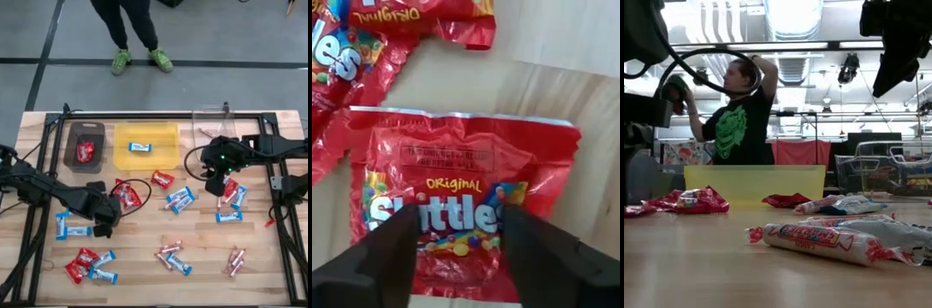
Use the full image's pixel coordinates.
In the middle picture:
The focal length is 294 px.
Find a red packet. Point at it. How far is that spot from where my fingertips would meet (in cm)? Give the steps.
Where the fingertips would meet: at (461, 216), depth ≈ 11.0 cm
Red packet: at (454, 209), depth ≈ 9.3 cm
Forward = object depth − fingertip depth = 9.3 − 11.0 = -1.7 cm
Right of the fingertips ≈ -0.4 cm
Down from the fingertips ≈ -0.5 cm
Total distance = √(forward² + right² + down²) = √((-1.7)² + (-0.4)² + (-0.5)²) = 1.8 cm
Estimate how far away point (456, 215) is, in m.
0.093
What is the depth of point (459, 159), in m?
0.089
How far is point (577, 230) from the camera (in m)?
0.095
